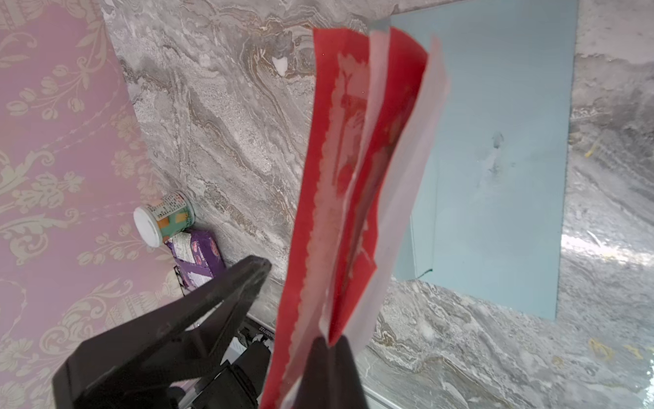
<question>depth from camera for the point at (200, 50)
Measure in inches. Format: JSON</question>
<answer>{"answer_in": 15.1}</answer>
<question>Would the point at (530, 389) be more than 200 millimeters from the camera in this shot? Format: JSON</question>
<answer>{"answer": true}</answer>
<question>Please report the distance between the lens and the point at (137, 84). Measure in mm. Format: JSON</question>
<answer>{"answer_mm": 519}</answer>
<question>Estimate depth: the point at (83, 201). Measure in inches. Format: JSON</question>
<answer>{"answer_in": 23.3}</answer>
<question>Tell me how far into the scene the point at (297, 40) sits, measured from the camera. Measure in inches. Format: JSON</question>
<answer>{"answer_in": 11.5}</answer>
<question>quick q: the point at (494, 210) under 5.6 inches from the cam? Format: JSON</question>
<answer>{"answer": false}</answer>
